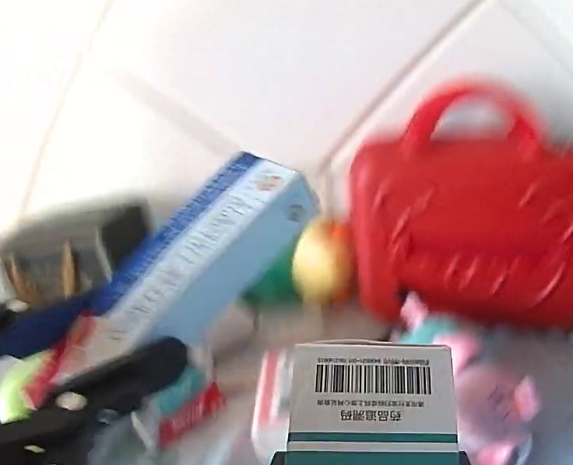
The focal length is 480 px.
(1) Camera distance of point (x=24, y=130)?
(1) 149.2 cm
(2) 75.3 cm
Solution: (2) 75.3 cm
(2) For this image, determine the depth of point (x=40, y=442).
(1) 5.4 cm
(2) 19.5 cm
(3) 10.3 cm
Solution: (3) 10.3 cm
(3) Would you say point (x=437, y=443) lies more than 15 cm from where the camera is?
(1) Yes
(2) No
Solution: (2) No
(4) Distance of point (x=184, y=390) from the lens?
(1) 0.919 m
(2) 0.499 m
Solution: (2) 0.499 m
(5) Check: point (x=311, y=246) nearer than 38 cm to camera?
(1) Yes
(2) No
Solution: (2) No
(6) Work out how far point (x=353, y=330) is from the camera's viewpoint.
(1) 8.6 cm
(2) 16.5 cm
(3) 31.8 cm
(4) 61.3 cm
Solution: (4) 61.3 cm
